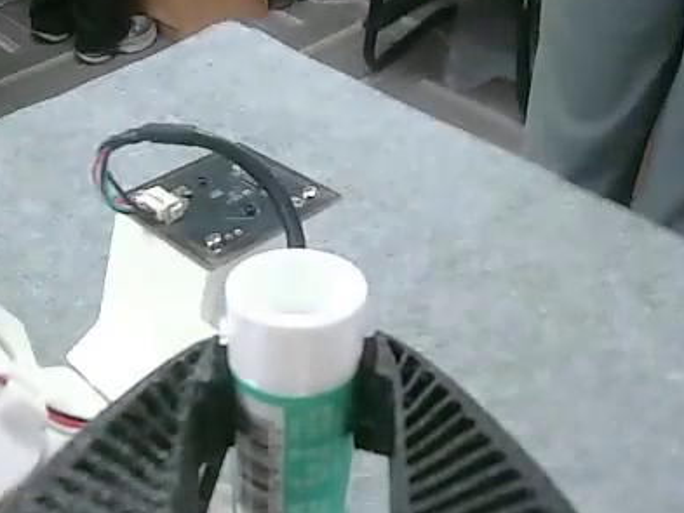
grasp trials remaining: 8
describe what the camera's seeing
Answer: A black ribbed gripper is holding a white and green tube over a grey tabletop, with a circuit board and cable behind it and people's legs in the background.
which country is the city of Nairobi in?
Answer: Nairobi is in Kenya.
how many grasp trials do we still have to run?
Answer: There are 8 grasp trials remaining.
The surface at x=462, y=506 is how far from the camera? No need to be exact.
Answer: 10 cm
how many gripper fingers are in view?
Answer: There are two gripper fingers in view.
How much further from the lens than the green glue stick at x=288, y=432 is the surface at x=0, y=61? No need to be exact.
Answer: 188 cm
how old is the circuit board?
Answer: Can't tell its age from a photo.
